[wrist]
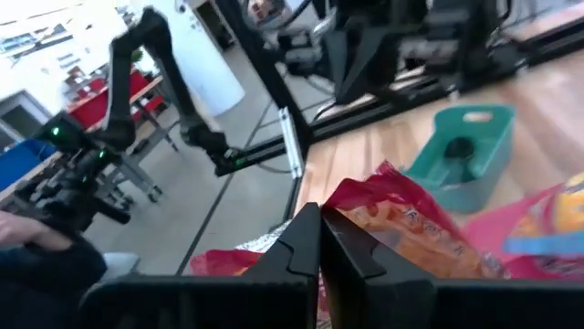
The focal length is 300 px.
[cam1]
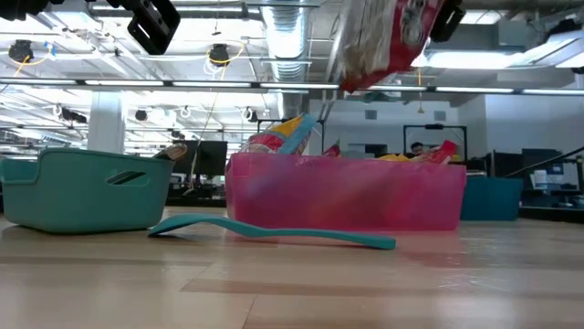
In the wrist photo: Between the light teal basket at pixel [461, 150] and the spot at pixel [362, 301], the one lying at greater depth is the light teal basket at pixel [461, 150].
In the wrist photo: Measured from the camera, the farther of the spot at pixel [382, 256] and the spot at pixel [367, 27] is the spot at pixel [367, 27].
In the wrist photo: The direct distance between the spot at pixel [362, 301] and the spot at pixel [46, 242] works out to 82.6cm.
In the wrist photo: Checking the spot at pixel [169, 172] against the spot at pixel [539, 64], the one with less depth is the spot at pixel [539, 64].
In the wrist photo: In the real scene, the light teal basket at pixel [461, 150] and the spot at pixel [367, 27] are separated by 25.5cm, point to point.
